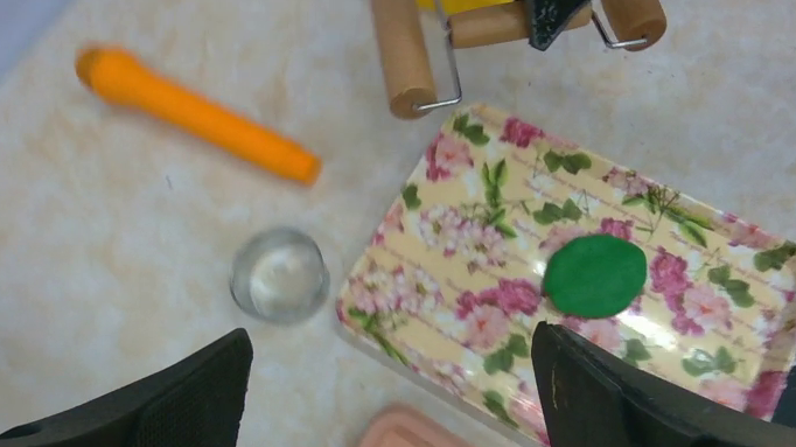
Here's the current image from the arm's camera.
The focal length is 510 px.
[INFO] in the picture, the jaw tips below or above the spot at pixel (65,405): above
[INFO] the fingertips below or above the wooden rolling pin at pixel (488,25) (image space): below
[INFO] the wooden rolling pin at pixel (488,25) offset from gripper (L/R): 6 cm to the right
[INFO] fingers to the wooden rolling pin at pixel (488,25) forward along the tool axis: 24 cm
